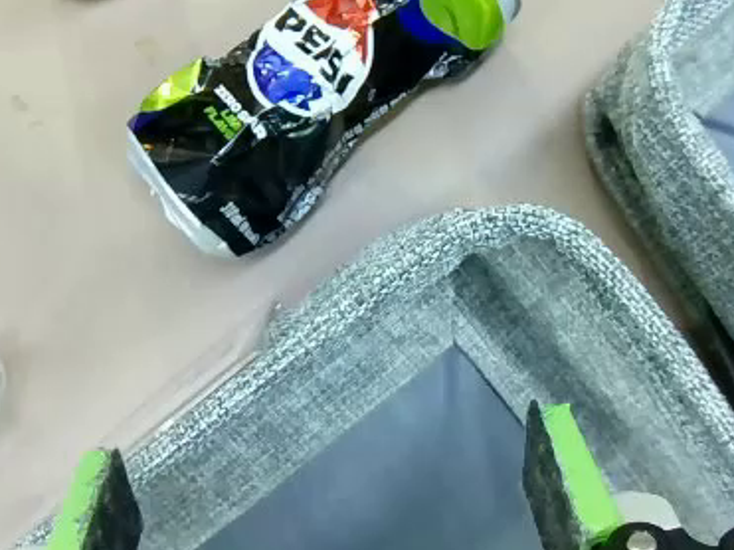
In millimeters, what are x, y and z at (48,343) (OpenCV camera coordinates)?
(-121, 27, 256)

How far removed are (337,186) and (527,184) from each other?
68 millimetres

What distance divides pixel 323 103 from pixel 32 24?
0.15 meters

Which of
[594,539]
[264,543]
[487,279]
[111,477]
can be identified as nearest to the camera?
[594,539]

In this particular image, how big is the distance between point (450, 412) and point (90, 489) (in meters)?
0.15

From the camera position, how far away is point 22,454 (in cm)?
25.3

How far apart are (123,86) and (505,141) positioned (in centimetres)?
14.6

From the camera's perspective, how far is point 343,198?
254mm

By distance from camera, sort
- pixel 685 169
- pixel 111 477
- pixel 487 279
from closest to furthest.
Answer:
pixel 111 477 → pixel 685 169 → pixel 487 279

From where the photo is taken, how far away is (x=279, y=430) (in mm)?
239

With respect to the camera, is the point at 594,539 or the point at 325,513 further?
the point at 325,513

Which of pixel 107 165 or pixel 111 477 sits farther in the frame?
pixel 107 165

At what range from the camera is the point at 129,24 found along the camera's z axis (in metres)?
0.26

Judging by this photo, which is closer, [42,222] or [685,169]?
[685,169]

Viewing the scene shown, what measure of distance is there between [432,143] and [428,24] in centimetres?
5.1

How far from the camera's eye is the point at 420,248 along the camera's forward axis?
17.1 cm

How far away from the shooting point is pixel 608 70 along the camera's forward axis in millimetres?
250

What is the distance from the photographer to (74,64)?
0.26 meters

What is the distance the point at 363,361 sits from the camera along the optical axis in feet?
0.78

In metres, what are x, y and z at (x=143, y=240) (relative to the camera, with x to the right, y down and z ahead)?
(-0.082, -0.013, 0.256)

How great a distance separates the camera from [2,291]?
10.16 inches

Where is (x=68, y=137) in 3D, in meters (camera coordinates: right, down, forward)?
(-0.116, -0.054, 0.261)

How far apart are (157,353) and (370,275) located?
116 millimetres
